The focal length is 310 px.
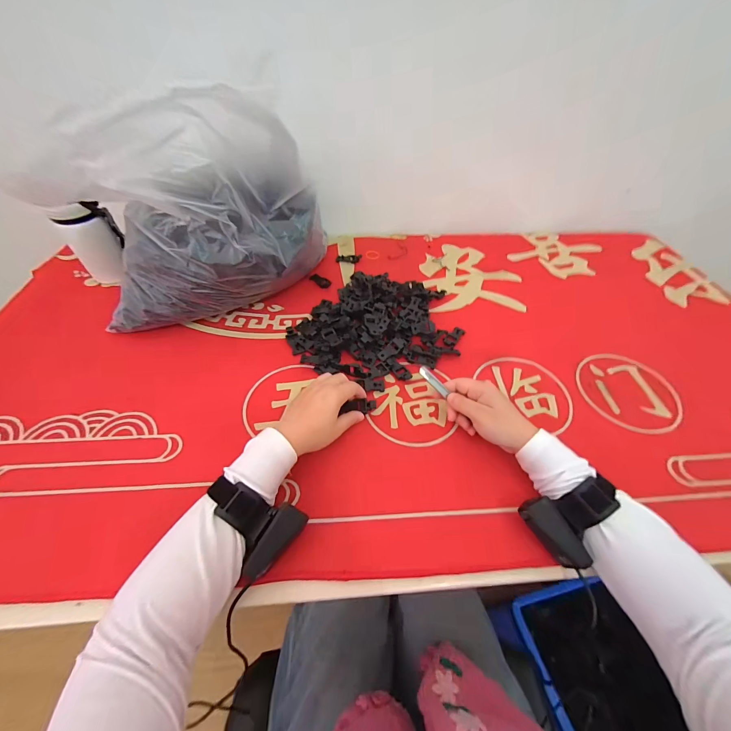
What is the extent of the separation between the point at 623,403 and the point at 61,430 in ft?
2.571

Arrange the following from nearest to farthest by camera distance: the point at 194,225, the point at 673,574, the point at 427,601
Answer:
the point at 673,574 < the point at 194,225 < the point at 427,601

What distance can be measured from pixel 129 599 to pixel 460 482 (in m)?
0.333

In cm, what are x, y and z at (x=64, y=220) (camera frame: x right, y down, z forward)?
(-50.4, -24.3, 52.1)

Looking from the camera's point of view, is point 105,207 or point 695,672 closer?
point 695,672

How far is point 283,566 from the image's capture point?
32.6 centimetres

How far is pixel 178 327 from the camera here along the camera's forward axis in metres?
0.526

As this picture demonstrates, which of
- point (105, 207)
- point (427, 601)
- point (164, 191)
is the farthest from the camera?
point (105, 207)

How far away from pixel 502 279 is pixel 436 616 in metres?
0.617

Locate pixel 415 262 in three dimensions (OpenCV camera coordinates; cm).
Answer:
(10.9, -22.7, 68.3)

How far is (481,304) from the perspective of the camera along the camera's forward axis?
0.595 metres

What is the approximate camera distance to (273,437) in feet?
1.121

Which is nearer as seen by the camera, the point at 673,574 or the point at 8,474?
the point at 673,574

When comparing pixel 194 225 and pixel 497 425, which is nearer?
pixel 497 425

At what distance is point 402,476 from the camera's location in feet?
1.289

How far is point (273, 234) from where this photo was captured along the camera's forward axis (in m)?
0.494

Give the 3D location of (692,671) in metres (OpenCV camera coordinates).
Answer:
(0.257, 0.240, 0.244)

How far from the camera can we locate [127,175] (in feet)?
1.130

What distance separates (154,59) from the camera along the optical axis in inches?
39.60

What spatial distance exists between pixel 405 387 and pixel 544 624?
876 mm

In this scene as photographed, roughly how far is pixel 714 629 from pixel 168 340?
2.273 feet

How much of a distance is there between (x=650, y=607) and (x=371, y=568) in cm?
25.7

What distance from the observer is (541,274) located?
668 millimetres
